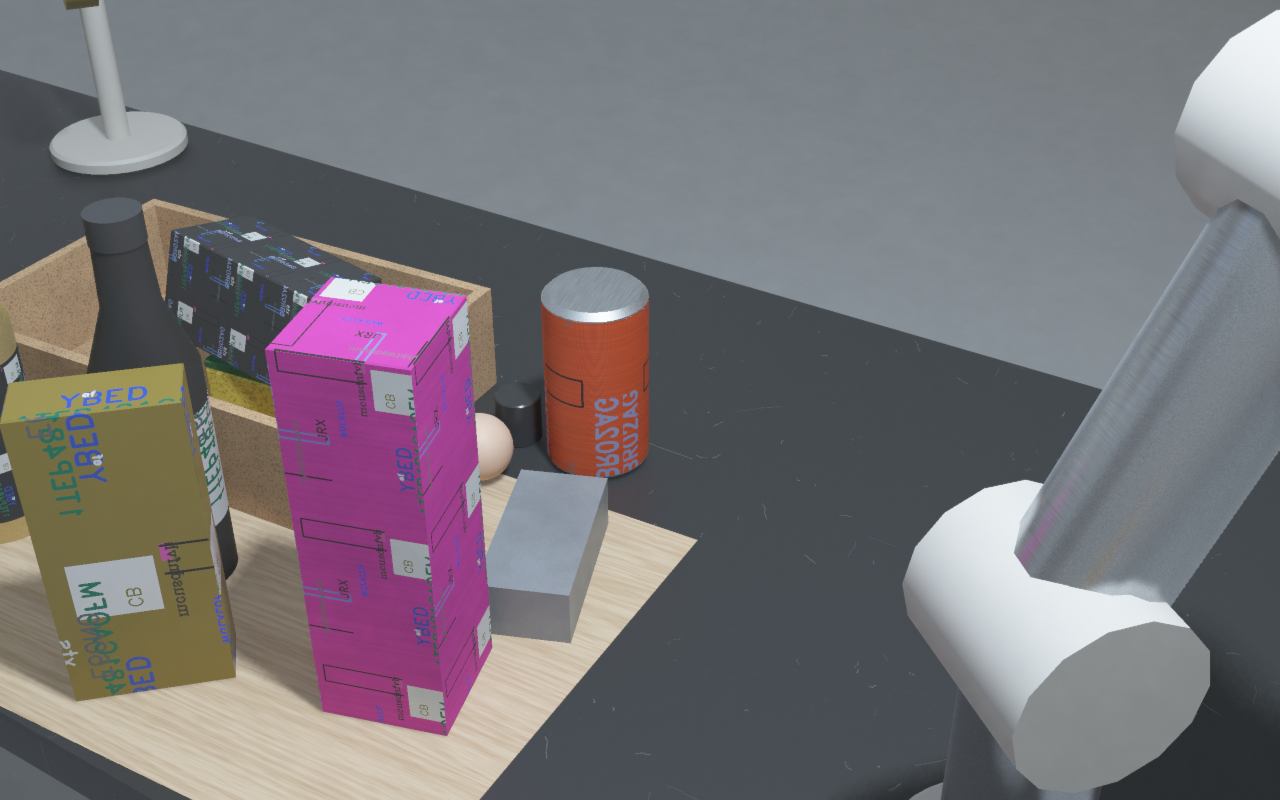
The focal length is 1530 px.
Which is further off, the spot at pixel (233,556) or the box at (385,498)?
The spot at pixel (233,556)

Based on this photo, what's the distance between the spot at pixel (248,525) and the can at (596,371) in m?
0.233 m

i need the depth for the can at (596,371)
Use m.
0.924 m

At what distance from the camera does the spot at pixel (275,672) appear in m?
0.824 m

